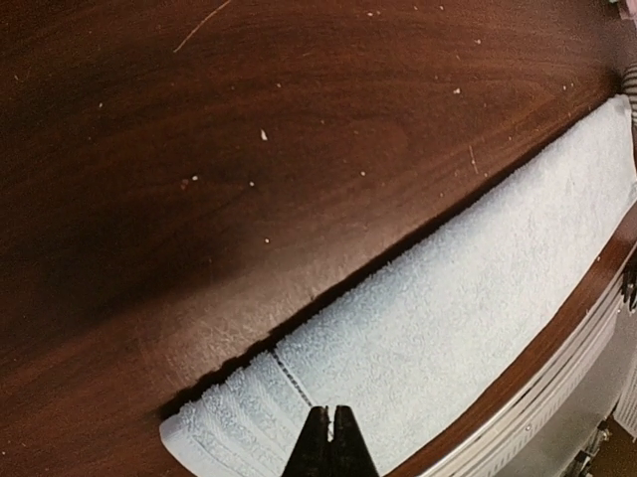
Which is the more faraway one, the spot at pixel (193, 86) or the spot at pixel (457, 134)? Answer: The spot at pixel (457, 134)
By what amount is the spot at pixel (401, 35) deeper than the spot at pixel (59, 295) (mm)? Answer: Approximately 44mm
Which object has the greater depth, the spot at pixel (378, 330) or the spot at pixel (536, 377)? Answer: The spot at pixel (536, 377)
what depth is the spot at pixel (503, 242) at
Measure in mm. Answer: Approximately 213mm
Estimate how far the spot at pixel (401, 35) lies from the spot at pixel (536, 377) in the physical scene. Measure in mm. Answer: Approximately 350mm
